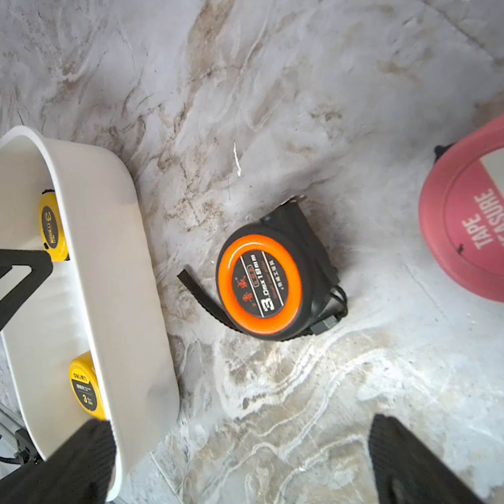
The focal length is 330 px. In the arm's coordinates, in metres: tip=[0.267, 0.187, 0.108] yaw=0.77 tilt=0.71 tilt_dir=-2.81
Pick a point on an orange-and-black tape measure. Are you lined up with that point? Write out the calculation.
Orange-and-black tape measure: at (281, 295)
Spot straight below the gripper: (359, 325)
Offset right in the picture: about -0.024 m
Offset up in the picture: about 0.019 m
Picture right, in the arm's axes = (cos(yaw), sin(yaw)) = (cos(0.77), sin(0.77)) = (0.718, 0.696)
Picture up, in the arm's axes = (-sin(yaw), cos(yaw)) = (-0.696, 0.718)
Move = offset right * picture right + offset up * picture up = -0.024 * (0.718, 0.696) + 0.019 * (-0.696, 0.718) = (-0.030, -0.003) m
Target = tip + move = (0.267, 0.187) + (-0.030, -0.003) = (0.237, 0.184) m
Distance to move = sqrt((-0.030)^2 + (-0.003)^2) = 0.030 m
Lined up (within 0.02 m)? 0.030 >= 0.02, so no
